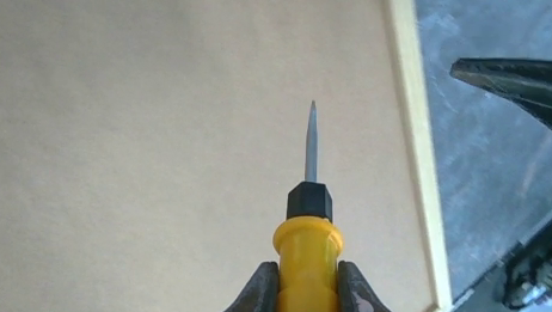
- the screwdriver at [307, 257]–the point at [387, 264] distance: 251 millimeters
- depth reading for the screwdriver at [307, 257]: 126 millimeters
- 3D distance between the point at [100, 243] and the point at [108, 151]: 42 millimeters
